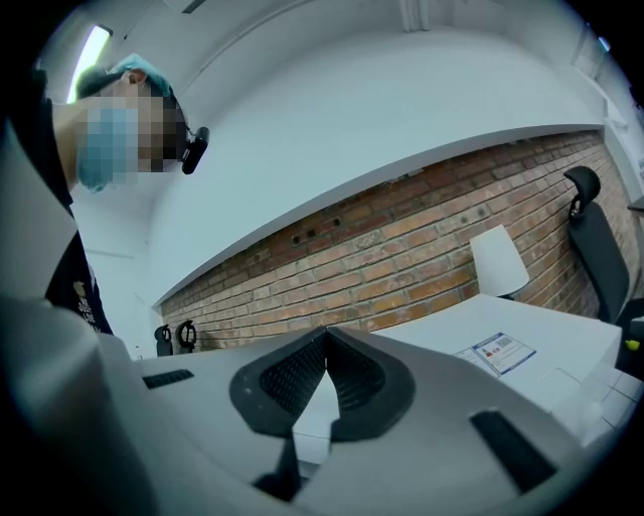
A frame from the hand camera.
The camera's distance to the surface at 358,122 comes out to 47 cm.
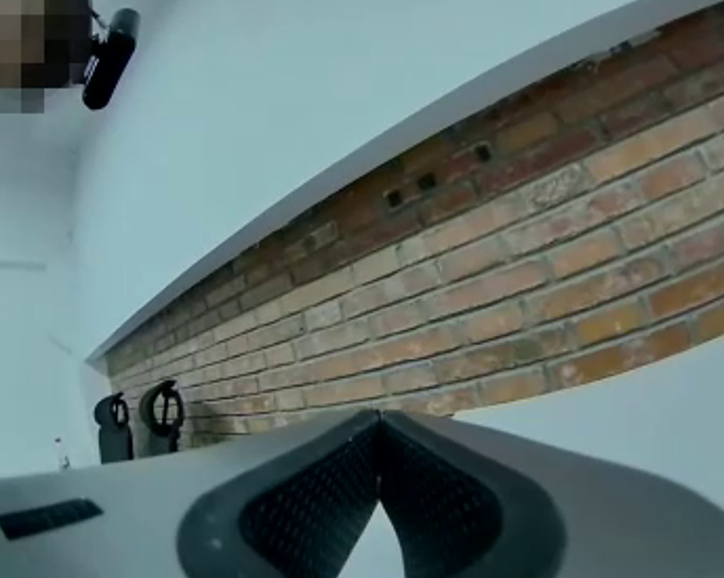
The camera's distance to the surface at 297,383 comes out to 79 cm.
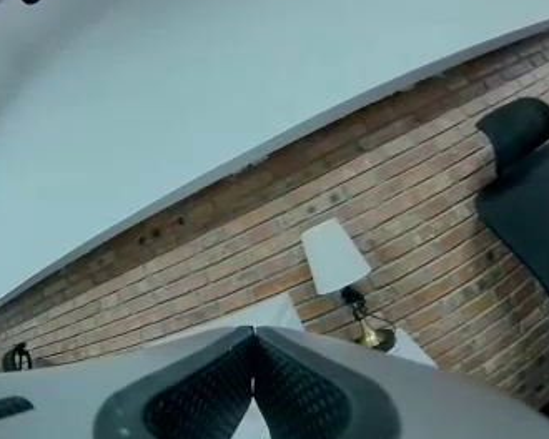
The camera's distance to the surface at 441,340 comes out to 70 cm.
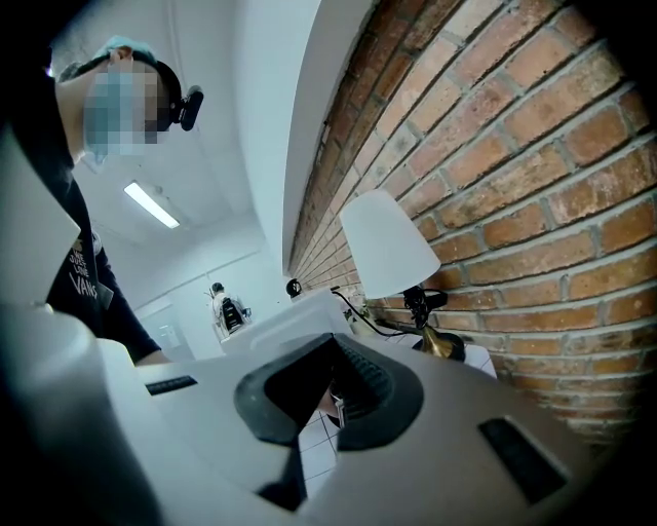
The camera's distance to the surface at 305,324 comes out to 36 cm.
